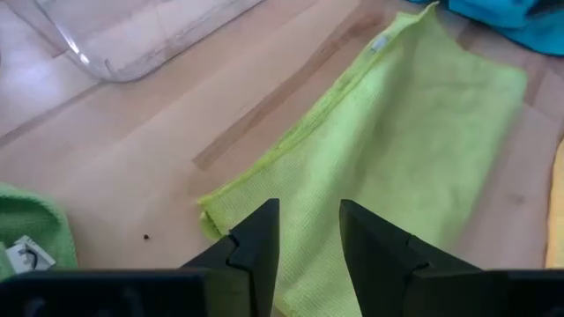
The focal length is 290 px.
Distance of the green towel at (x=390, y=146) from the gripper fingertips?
~143 millimetres
